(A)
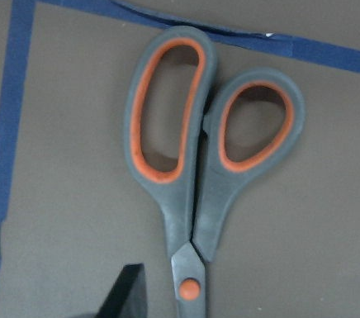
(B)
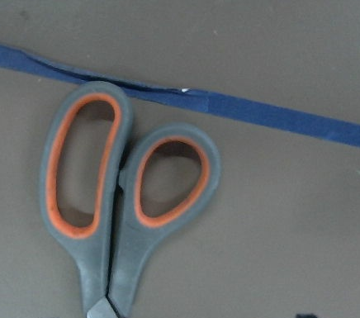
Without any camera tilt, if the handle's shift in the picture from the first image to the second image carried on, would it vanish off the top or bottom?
bottom
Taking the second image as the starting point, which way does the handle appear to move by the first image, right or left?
right
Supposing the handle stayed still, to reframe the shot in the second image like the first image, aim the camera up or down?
down
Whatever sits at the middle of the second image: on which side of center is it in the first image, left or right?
right
